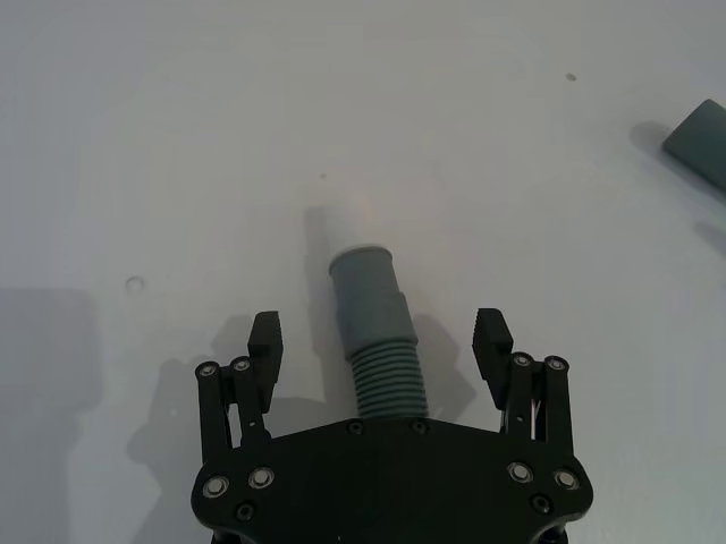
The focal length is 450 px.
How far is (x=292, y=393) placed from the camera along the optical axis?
0.17 m

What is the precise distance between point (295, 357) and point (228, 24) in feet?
0.60

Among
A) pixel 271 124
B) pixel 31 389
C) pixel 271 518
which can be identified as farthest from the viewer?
pixel 271 124

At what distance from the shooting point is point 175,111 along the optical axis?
8.27 inches

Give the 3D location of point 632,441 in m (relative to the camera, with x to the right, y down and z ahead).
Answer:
(0.108, 0.067, 0.177)

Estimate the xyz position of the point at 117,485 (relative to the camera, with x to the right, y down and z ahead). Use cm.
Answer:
(-8.1, 7.0, 14.7)

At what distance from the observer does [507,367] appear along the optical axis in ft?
0.48

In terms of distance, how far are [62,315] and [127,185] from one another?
0.200 ft

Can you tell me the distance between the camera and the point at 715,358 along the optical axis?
0.20m

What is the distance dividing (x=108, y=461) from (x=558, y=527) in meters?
0.14

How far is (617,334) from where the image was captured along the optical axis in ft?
0.65

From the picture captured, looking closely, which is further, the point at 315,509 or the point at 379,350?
the point at 379,350

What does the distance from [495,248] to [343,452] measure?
0.13 meters

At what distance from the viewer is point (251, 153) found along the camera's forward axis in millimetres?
207

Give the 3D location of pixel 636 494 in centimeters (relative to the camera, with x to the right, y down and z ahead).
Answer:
(10.5, 8.5, 16.9)

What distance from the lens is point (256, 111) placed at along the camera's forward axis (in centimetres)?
21.7

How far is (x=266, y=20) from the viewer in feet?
0.80

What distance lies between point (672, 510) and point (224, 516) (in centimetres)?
17.1

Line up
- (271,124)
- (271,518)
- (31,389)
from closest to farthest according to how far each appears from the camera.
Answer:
(271,518) < (31,389) < (271,124)

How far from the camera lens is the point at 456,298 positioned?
19.4 centimetres

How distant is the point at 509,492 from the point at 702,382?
0.15 meters

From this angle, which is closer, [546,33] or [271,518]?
[271,518]

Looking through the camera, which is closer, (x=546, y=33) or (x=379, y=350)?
(x=379, y=350)
